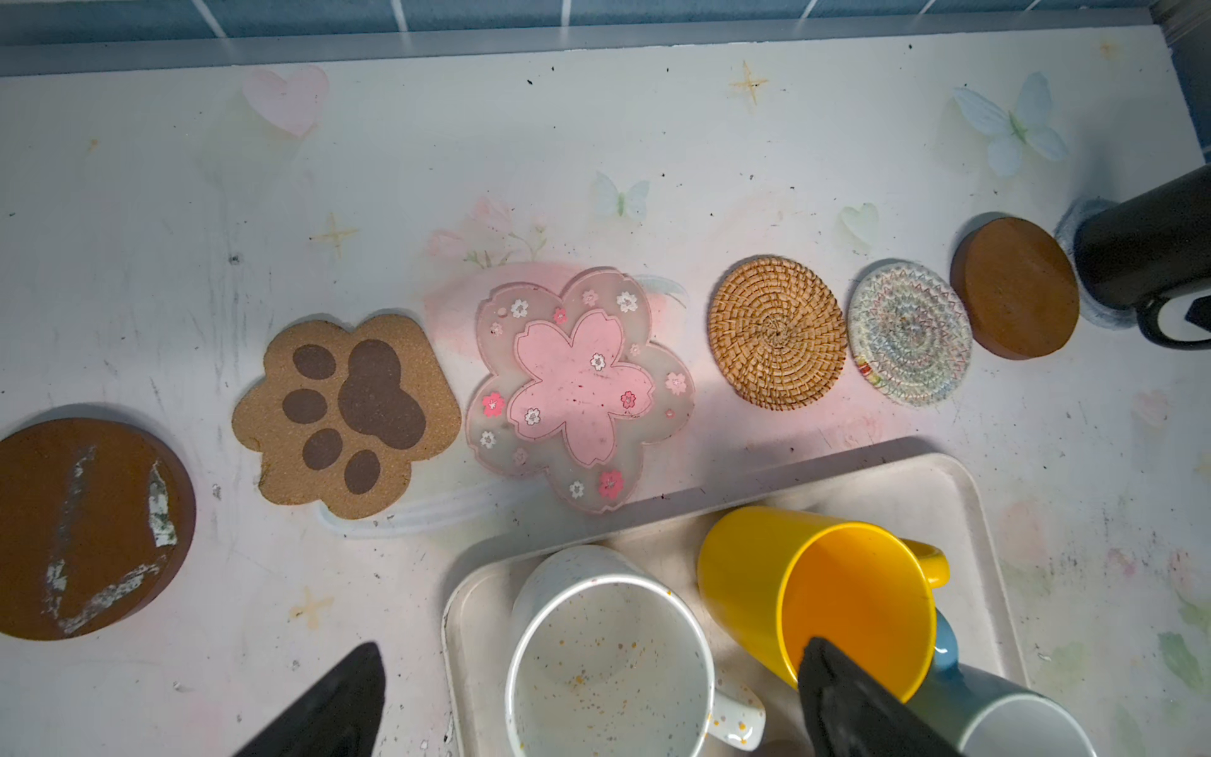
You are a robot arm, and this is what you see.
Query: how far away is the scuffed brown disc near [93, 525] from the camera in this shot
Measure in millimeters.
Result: 228 millimeters
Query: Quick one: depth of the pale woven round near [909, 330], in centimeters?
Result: 32.7 centimeters
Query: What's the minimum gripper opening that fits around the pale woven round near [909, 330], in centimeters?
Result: 10.9 centimeters
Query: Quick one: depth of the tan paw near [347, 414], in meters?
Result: 0.262 meters
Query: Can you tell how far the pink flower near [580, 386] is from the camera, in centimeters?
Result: 28.7 centimeters
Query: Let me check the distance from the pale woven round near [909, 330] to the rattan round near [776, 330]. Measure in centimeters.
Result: 11.2 centimeters
